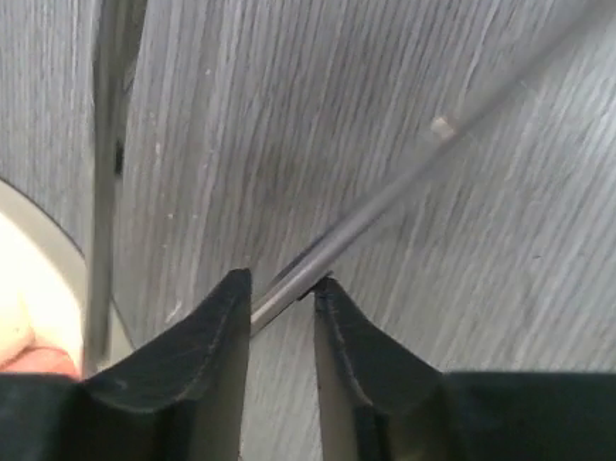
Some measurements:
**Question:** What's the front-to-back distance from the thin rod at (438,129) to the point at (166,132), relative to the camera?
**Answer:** 1 inch.

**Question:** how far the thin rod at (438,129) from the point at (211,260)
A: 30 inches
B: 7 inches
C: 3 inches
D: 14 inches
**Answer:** C

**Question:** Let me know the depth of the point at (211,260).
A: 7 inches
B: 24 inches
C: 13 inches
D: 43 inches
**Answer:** A

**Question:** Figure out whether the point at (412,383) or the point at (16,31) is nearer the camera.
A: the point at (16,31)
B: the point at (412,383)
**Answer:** B

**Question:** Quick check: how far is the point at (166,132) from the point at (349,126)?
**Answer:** 2 inches.

